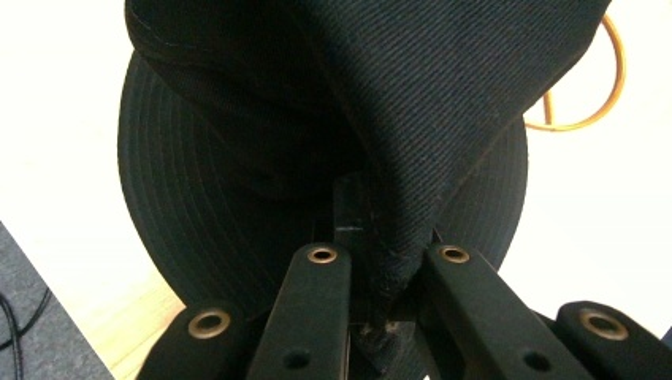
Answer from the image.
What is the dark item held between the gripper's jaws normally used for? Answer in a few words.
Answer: Wearing on the head
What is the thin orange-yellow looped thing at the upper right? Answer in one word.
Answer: Cable
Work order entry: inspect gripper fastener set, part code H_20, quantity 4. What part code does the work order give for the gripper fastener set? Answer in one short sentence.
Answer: The part code is H_20.
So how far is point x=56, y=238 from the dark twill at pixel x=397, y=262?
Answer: around 0.270 metres
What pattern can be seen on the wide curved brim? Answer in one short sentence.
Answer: It has rows of curved stitching running along it.
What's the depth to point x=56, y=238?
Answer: around 0.243 metres
